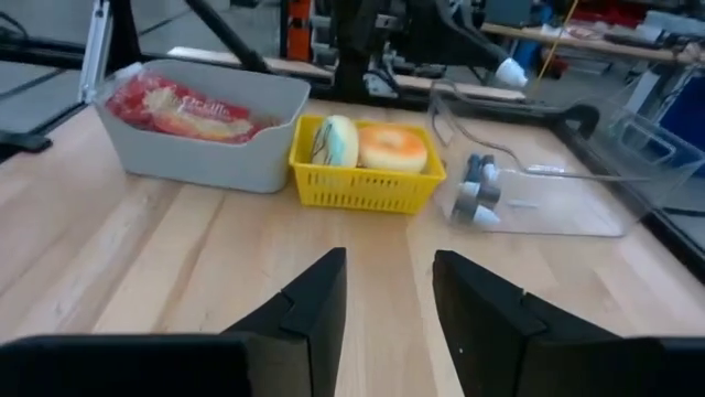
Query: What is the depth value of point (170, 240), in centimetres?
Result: That's 31.1 cm.
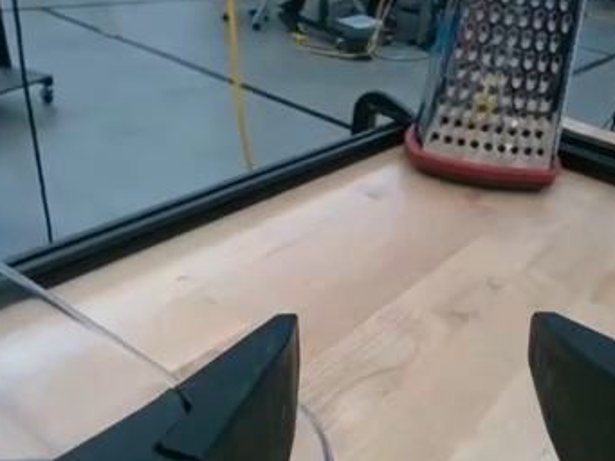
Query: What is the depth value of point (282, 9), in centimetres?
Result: That's 476.9 cm.
